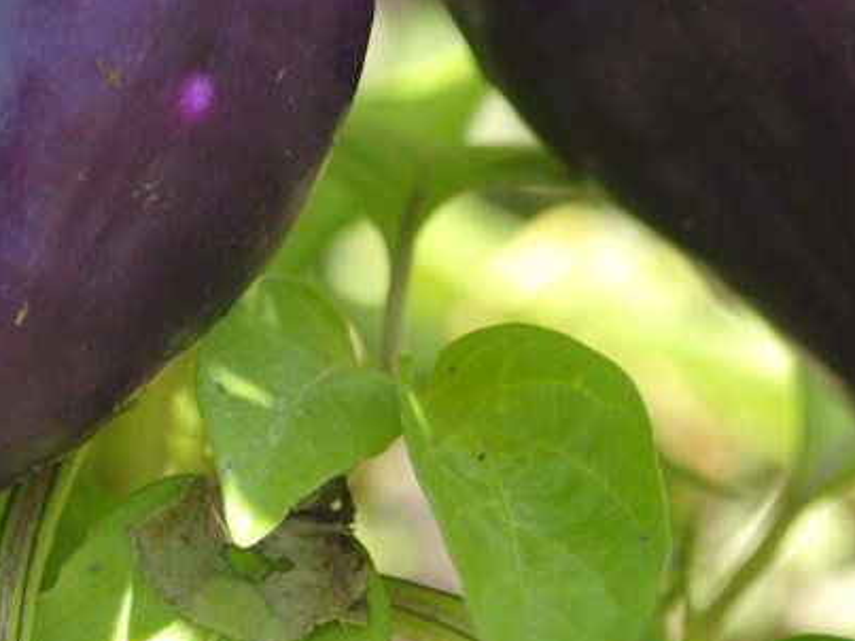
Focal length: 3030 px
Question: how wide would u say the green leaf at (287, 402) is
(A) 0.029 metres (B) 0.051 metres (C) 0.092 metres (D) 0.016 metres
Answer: (D) 0.016 metres

